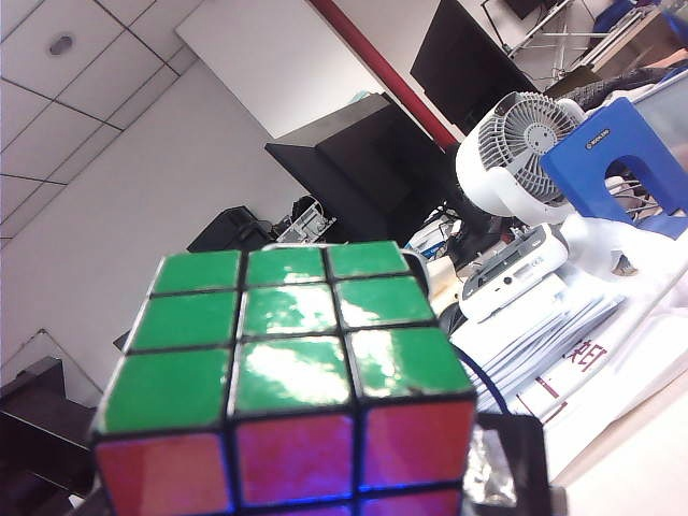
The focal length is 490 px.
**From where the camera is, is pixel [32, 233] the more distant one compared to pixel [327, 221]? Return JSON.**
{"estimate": true}

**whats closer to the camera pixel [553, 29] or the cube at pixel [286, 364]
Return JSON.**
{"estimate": "cube at pixel [286, 364]"}

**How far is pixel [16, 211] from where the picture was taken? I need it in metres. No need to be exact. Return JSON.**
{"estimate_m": 3.6}

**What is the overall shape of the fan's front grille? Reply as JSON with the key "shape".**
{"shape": "round"}

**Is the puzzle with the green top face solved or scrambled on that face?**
The green face is solved, with all of its stickers the same colour.

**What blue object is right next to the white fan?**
A blue panel with an arched cutout

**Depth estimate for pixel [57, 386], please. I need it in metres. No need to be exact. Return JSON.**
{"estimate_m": 0.4}

